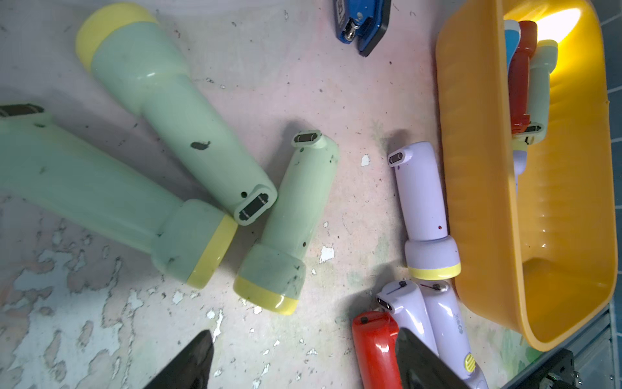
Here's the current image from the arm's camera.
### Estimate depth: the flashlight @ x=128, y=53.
11 cm.

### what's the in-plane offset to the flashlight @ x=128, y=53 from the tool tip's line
Left 8 cm, up 10 cm.

